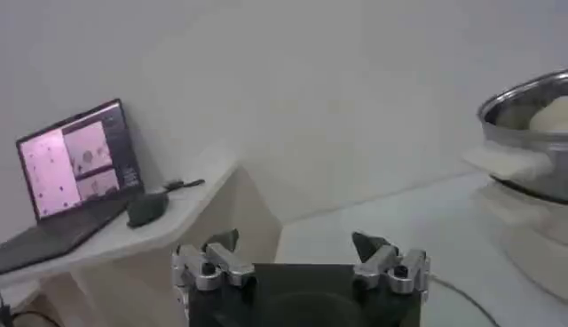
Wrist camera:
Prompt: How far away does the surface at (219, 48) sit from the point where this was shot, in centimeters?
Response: about 68.7 cm

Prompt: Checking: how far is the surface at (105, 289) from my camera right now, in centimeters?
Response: about 95.6 cm

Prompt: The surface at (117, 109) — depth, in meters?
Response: about 0.755 m

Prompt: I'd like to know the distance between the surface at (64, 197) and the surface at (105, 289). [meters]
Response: about 0.349 m

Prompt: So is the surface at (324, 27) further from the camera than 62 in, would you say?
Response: nope

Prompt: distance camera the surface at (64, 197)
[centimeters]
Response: about 80.9 cm

